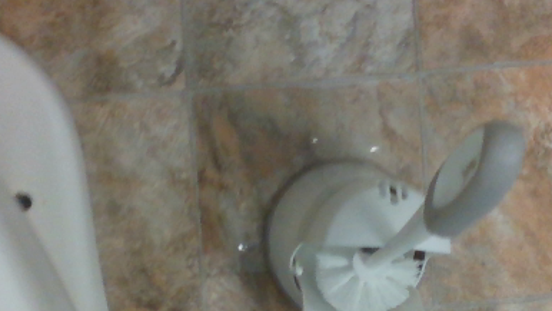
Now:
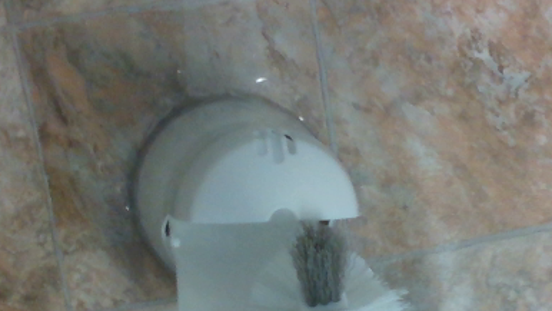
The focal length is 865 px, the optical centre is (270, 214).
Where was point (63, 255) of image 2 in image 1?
[206, 277]
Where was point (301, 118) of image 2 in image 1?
[406, 182]
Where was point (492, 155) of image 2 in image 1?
out of view
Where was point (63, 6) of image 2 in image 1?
[230, 78]
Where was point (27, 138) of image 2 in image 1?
[188, 180]
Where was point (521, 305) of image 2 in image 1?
out of view
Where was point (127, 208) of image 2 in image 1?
[260, 243]
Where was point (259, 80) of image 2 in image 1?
[373, 149]
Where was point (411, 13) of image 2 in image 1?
[499, 108]
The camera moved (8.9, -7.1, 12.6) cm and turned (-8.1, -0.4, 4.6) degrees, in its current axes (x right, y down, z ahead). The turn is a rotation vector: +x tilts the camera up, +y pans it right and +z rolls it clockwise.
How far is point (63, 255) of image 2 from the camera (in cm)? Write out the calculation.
In image 1: (206, 277)
Lens distortion: small
Corrected for the turn = (206, 277) rotated by (8.1, 0.4, -4.6) degrees = (212, 159)
Disparity in x = 212 - 63 = 149 px
Pixels from centre = 212 - 270 = -58 px
Depth = (focal length * move right - pixels from centre * move ahead) / disparity = (865 * 8.9 - (-58) * 12.6) / 149 = (7698.5 - (-730.8)) / 149 = 8429.3 / 149 = 56.6 cm
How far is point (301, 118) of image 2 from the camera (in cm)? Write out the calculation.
In image 1: (406, 182)
Lens distortion: small
Corrected for the turn = (406, 182) rotated by (8.1, 0.4, -4.6) degrees = (406, 47)
Disparity in x = 406 - 301 = 105 px
Pixels from centre = 406 - 270 = 136 px
Depth = (focal length * move right - pixels from centre * move ahead) / disparity = (865 * 8.9 - 136 * 12.6) / 105 = (7698.5 - 1713.6) / 105 = 5984.9 / 105 = 57.0 cm
